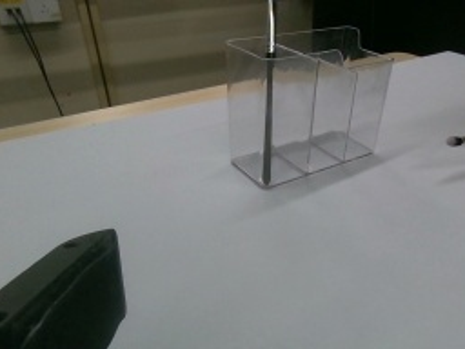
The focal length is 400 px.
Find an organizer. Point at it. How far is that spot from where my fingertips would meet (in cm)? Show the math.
Where the fingertips would meet: at (299, 244), depth ≈ 11.4 cm
Organizer: at (327, 89), depth ≈ 29.4 cm
Ahead = object depth − fingertip depth = 29.4 − 11.4 = 18.0 cm
Right of the fingertips ≈ 3.7 cm
Down from the fingertips ≈ -10.3 cm
Straight-line distance = √(ahead² + right² + down²) = √(18.0² + 3.7² + (-10.3)²) = 21.1 cm
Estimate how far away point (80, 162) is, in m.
0.34
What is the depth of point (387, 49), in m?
1.44
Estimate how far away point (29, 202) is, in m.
0.29
